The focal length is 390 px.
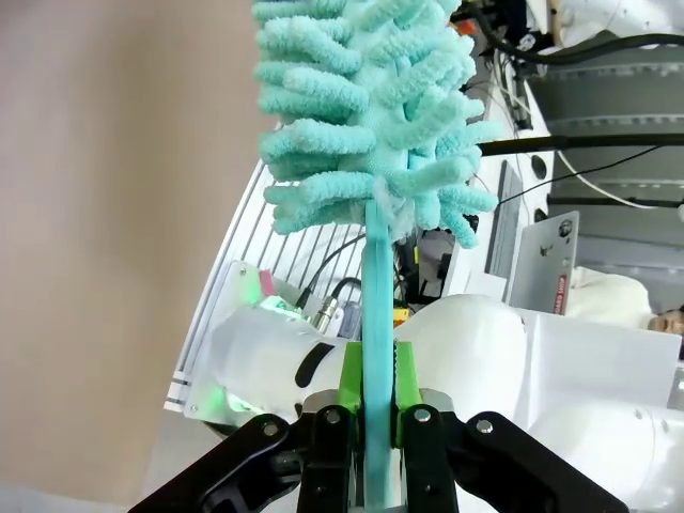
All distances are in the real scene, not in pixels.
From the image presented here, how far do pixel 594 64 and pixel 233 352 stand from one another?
373.4cm

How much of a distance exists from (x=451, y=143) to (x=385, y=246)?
1.50 inches

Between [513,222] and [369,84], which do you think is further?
[513,222]

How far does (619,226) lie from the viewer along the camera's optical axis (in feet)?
6.997

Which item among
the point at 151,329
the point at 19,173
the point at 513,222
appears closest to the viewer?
the point at 19,173

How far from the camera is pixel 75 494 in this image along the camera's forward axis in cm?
26.3

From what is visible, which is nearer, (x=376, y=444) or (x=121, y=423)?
(x=376, y=444)

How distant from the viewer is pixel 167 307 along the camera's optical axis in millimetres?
344

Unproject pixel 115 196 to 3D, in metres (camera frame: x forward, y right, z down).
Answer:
(0.300, -0.201, -0.059)

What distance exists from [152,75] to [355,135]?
1.029 feet

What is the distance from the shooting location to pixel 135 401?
320mm

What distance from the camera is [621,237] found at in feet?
6.849

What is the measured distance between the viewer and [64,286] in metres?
0.271

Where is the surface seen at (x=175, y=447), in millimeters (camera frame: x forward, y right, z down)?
(497, -250, 276)

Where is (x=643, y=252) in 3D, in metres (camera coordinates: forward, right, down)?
(1.938, 1.913, -0.063)

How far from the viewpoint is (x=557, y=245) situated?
923mm

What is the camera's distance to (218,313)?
0.526 meters

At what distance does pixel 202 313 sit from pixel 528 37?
2528 millimetres

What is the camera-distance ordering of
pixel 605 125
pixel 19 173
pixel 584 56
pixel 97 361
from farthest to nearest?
pixel 605 125 > pixel 584 56 > pixel 97 361 > pixel 19 173

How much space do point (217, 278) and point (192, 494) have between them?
18.88 inches

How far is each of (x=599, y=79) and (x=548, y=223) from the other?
2707 millimetres

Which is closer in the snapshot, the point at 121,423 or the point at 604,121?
the point at 121,423

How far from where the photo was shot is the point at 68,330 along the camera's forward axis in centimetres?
27.4
